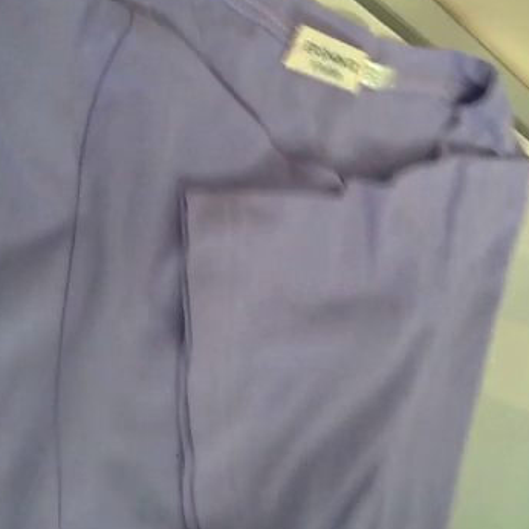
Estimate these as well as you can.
**Is the white label less than 11 cm away from the gripper tips or not? Reply YES or NO.**
NO.

**Where does the t-shirt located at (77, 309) sit, left or right, with respect to the gripper?**
Left.

**i need the depth for the t-shirt**
~18.9 cm.

